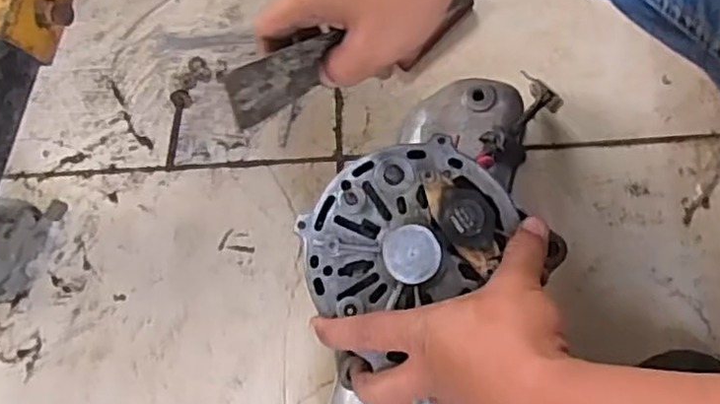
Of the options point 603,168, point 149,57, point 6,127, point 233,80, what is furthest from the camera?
point 149,57

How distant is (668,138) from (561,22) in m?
0.16

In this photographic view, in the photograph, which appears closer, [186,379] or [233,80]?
[233,80]

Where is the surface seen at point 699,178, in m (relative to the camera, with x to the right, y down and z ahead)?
(0.327, -0.023, 0.639)

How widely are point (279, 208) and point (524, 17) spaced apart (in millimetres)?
313

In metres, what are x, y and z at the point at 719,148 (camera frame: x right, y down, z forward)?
(0.348, -0.052, 0.638)

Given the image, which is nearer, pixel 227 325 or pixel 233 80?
pixel 233 80

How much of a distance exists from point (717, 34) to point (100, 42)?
604 millimetres

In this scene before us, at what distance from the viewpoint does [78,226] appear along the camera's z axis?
70.1 cm

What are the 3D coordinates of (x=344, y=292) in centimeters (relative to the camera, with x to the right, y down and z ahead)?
(-0.8, 5.4, 42.9)

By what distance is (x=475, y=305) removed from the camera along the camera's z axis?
0.36 meters

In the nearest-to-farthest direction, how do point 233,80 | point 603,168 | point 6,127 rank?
point 233,80
point 6,127
point 603,168

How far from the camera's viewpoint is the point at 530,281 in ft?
1.21

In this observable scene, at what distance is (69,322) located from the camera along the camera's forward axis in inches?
27.12

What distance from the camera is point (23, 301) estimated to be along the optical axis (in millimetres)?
696

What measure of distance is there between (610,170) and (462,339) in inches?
14.59

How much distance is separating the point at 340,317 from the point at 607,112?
390 millimetres

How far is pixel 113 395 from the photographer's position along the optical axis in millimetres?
672

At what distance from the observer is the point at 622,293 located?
0.63 meters

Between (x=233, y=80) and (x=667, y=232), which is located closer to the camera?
(x=233, y=80)

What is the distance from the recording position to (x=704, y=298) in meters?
0.62

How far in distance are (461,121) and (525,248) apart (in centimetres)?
23.1

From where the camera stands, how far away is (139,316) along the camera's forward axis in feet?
2.24
